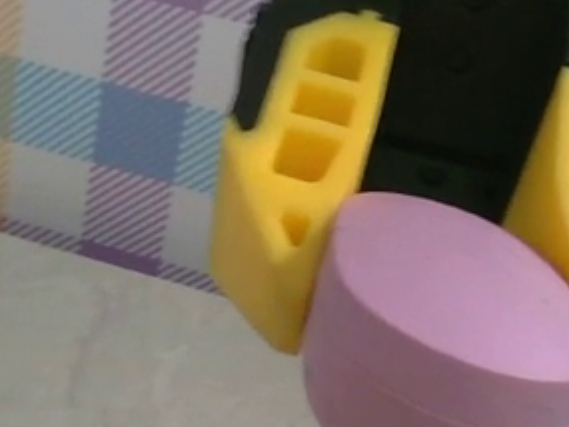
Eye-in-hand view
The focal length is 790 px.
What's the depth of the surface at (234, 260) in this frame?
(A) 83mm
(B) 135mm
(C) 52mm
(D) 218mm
(B) 135mm
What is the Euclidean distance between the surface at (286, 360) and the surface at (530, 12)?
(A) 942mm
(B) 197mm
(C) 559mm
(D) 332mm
(C) 559mm
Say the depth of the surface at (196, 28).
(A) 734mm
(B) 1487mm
(A) 734mm
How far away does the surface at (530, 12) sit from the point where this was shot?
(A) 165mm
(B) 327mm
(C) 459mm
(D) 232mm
(A) 165mm
